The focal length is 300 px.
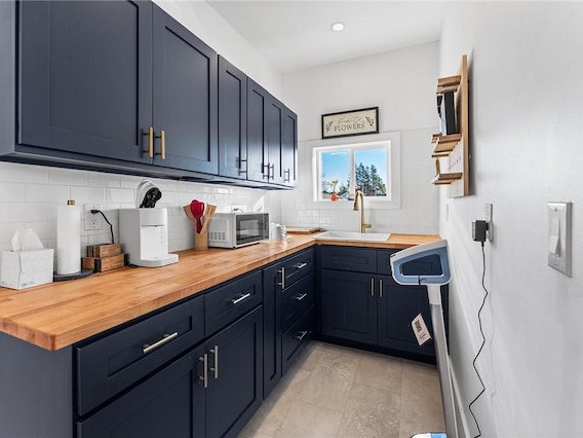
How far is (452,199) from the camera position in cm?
195

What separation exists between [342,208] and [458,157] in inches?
68.8

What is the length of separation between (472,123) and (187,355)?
61.9 inches

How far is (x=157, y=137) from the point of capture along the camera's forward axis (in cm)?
147

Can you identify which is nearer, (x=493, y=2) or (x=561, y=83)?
(x=561, y=83)

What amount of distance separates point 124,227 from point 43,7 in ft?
3.09

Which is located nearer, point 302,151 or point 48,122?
point 48,122

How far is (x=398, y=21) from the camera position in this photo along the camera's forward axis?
2552 mm

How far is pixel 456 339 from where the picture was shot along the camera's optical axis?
1898mm

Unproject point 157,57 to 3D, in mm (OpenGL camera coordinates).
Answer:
(-651, 787, -1474)

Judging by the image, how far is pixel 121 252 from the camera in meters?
1.56

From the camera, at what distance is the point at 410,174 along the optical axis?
299cm

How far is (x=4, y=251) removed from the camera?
3.84ft

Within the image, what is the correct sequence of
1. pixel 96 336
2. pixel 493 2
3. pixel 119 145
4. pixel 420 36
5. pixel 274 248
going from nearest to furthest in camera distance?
pixel 96 336 < pixel 493 2 < pixel 119 145 < pixel 274 248 < pixel 420 36

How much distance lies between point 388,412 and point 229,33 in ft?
10.2

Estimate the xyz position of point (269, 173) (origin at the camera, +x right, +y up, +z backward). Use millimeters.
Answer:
(-182, 381, -2515)

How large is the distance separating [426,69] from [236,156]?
214cm

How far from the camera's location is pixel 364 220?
125 inches

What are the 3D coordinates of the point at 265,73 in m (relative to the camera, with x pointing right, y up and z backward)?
(-0.28, 1.55, -3.23)

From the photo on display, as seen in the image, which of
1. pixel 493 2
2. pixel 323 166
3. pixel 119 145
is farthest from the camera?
pixel 323 166

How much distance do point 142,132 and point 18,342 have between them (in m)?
0.92

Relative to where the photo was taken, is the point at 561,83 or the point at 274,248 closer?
the point at 561,83

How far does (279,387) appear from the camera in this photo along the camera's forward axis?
2.04m
